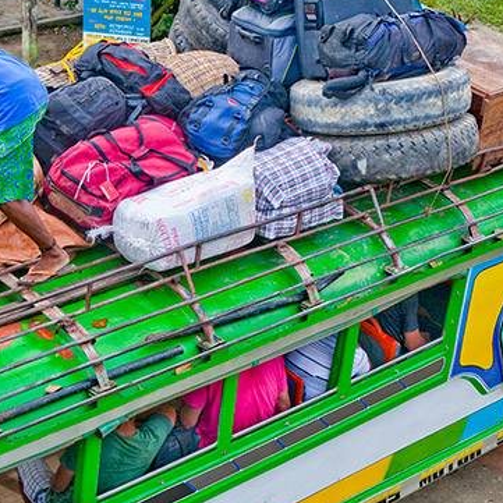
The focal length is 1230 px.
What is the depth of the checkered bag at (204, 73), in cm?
617.2
